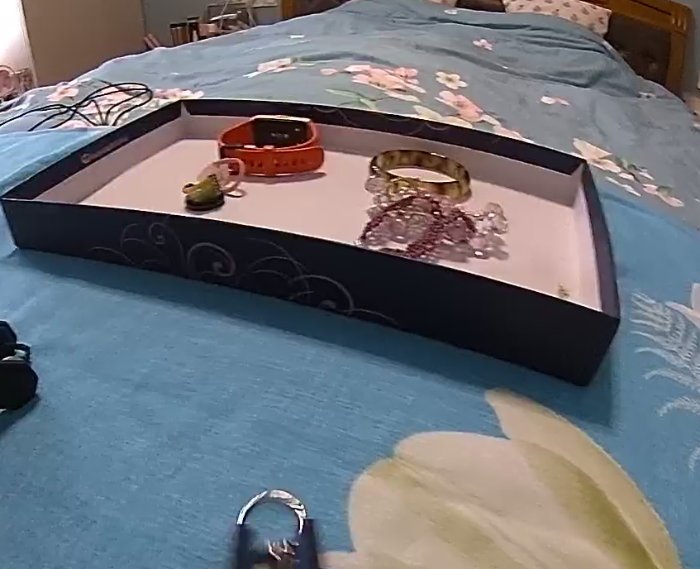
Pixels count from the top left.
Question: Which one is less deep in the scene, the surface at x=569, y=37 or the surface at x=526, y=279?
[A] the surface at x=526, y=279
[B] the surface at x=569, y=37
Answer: [A]

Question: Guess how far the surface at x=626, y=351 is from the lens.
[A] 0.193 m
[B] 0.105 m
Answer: [A]

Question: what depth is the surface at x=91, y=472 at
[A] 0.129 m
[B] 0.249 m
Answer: [A]

